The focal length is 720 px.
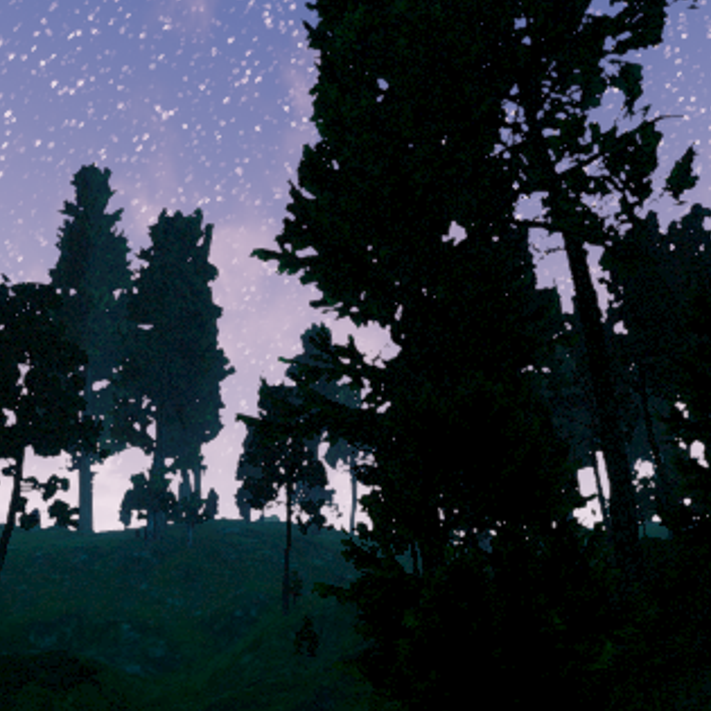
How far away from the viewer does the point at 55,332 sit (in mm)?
78731

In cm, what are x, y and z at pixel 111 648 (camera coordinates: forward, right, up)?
(7236, -2248, -2832)

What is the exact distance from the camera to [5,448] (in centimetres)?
7004

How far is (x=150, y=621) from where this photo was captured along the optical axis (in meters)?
76.6

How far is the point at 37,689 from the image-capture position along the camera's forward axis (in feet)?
196

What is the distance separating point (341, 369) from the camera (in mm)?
53173

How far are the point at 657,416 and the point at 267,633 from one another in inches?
1998

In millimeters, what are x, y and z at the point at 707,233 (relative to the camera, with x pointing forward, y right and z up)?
(75180, 39078, 13468)

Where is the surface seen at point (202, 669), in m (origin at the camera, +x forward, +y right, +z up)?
(68.49, -13.57, -29.27)

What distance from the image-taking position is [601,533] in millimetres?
10230

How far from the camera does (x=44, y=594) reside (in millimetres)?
83538

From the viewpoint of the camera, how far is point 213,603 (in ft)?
267

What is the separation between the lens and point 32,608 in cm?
7976
